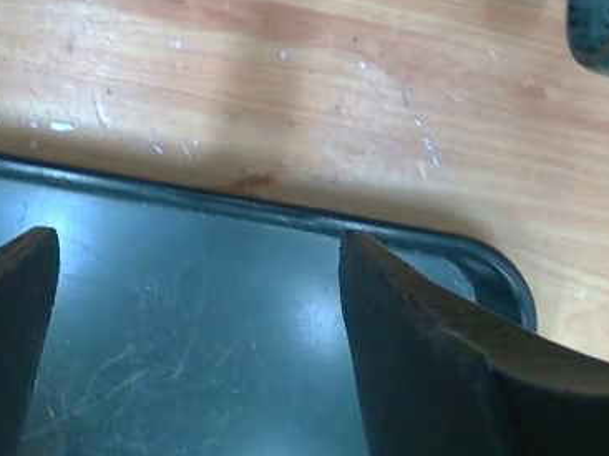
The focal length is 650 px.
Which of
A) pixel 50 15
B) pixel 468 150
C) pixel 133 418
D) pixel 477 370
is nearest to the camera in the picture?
pixel 477 370

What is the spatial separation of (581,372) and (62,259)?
218 millimetres

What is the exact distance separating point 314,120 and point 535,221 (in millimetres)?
94

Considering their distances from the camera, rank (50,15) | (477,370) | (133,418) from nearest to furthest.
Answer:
(477,370)
(50,15)
(133,418)

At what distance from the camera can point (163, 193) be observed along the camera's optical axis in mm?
222

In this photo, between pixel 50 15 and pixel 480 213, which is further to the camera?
pixel 480 213

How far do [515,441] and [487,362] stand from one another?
0.01m

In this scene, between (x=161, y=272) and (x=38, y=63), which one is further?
(x=161, y=272)

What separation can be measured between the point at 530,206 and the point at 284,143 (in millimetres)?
97

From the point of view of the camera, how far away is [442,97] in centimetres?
24.3

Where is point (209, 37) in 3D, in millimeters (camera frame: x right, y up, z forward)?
(-35, 70, 229)

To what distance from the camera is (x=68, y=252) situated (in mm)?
252

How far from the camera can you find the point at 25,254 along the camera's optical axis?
122 millimetres

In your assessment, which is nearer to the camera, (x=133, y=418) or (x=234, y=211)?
(x=234, y=211)

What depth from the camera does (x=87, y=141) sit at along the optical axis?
238 millimetres

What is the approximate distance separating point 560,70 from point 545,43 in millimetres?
11

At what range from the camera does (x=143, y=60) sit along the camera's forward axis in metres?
0.23

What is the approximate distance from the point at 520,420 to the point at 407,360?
3.6cm

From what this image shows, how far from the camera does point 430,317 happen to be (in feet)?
0.32

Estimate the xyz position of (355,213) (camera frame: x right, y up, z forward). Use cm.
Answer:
(1.9, 0.6, 25.5)

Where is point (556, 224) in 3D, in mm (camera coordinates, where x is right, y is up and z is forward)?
(96, 2, 263)

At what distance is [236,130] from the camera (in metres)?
0.24

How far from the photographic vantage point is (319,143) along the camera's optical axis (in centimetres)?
24.5
